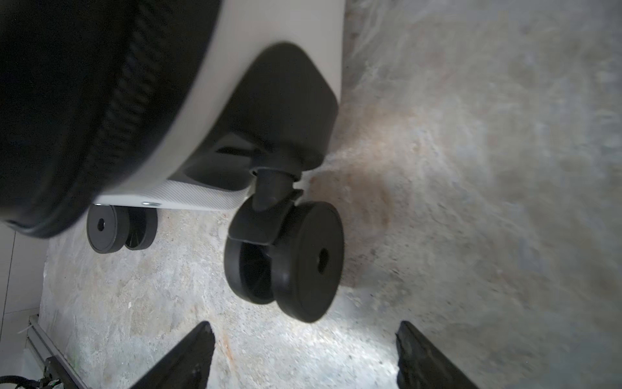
**Question:** How far must the fingertips go to be at the black double caster wheel at pixel (117,226) in inches? No need to be exact. Just the number.
**Answer:** 9

